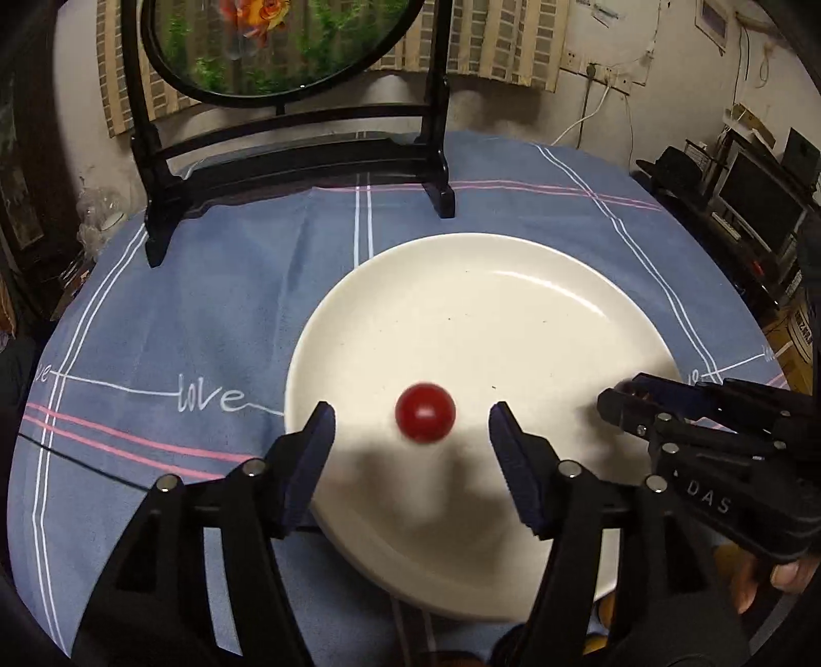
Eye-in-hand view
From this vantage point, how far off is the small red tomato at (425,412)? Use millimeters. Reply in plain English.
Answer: The depth of the small red tomato at (425,412) is 148 mm.
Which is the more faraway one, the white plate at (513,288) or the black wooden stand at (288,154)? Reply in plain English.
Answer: Of the white plate at (513,288) and the black wooden stand at (288,154), the more distant from the viewpoint is the black wooden stand.
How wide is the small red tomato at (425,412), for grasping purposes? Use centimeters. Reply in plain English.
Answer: The small red tomato at (425,412) is roughly 3.0 cm across.
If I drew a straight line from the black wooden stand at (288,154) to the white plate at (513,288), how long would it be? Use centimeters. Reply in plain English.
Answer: The black wooden stand at (288,154) and the white plate at (513,288) sit about 27.9 cm from each other.
